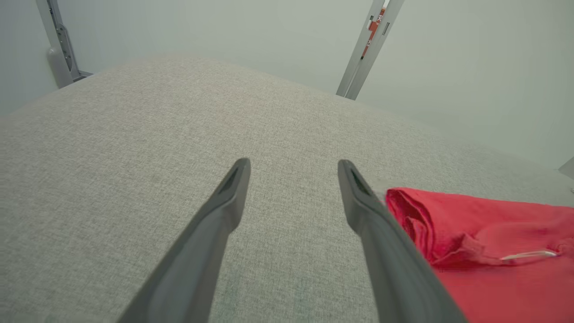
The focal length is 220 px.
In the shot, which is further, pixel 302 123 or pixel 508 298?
pixel 302 123

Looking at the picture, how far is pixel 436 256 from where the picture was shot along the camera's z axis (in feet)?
0.647

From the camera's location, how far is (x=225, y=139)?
0.807ft

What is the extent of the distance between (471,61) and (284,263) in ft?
2.772

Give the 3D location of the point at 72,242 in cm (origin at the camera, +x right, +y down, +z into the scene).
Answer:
(-14.8, 6.1, 14.3)

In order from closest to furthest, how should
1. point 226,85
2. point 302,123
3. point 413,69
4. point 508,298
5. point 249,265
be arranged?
1. point 249,265
2. point 508,298
3. point 302,123
4. point 226,85
5. point 413,69

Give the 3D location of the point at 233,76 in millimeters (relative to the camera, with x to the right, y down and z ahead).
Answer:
(-95, -137, 384)

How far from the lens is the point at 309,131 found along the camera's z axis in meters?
0.295

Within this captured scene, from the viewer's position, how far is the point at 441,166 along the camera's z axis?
1.020 ft

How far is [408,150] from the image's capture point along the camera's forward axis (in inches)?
12.67

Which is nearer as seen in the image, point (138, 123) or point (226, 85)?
point (138, 123)

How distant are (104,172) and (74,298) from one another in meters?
0.099

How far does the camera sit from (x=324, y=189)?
22.5 cm

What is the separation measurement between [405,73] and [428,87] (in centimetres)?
9.9

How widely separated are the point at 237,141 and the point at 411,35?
2.207 ft

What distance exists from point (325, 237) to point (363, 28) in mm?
667

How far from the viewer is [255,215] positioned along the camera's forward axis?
187 millimetres

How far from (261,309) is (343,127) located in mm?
254

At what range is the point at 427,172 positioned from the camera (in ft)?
0.953

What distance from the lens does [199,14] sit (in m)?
0.673

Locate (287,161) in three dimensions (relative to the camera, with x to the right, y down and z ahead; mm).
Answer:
(1, 8, 243)

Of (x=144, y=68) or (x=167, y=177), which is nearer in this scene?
(x=167, y=177)

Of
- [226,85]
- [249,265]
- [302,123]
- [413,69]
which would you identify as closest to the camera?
[249,265]
